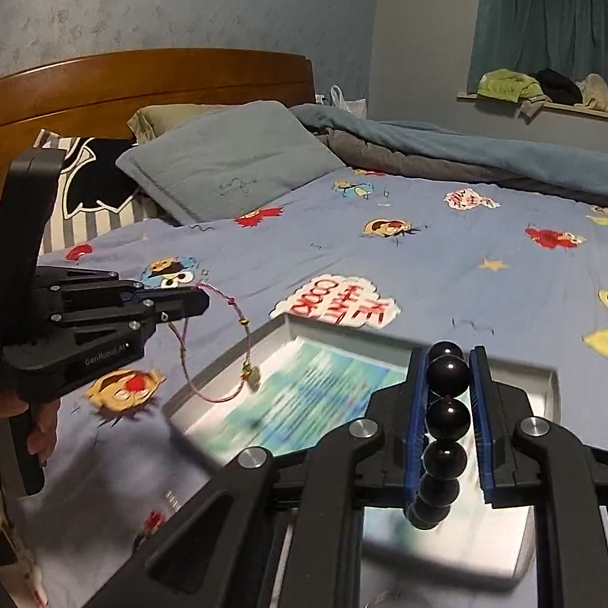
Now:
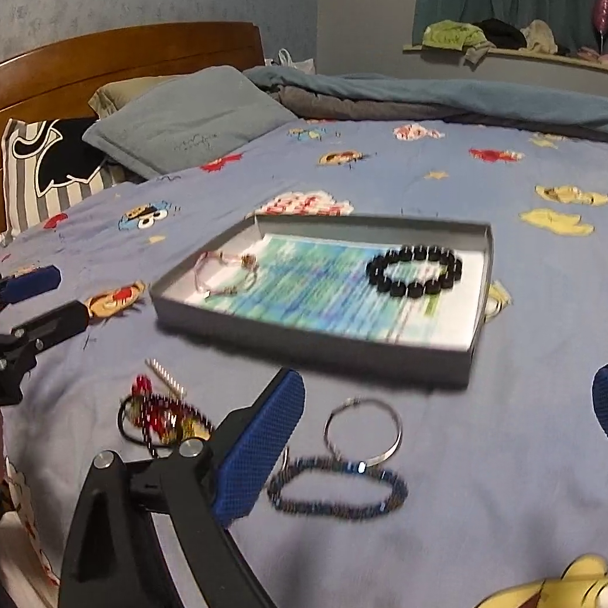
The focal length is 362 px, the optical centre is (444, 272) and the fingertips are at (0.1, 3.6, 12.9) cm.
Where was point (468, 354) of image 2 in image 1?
[513, 580]
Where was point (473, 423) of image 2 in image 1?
out of view
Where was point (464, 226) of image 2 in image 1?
[526, 368]
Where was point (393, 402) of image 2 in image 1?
[434, 600]
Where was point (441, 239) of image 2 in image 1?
[498, 378]
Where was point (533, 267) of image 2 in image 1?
[598, 416]
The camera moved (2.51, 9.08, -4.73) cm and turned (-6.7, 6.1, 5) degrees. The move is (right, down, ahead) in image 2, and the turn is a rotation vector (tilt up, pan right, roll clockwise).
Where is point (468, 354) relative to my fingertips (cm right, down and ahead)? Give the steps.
Same point in image 1: (513, 580)
Lens distortion: too large to triangulate
Depth: about 20.3 cm
Right of the camera = (x - centre x) * depth / focal length = (468 - 444) * 20.3 / 362 = 1.3 cm
Down from the camera = (y - centre y) * depth / focal length = (354 - 272) * 20.3 / 362 = 4.6 cm
From the fingertips = (right, down, depth) - fingertips = (1.3, 4.6, 20.3) - (0.1, 3.6, 12.9) = (1.2, 1.0, 7.4) cm
Between the fingers? no
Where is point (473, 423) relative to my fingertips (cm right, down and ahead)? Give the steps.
Same point in image 1: out of view, so can't triangulate
Depth: about 19.5 cm
Right of the camera: about 1.7 cm
Down from the camera: about 8.7 cm
From the fingertips = (right, down, depth) - fingertips = (1.7, 8.7, 19.5) - (0.1, 3.6, 12.9) = (1.6, 5.1, 6.6) cm
Between the fingers? no
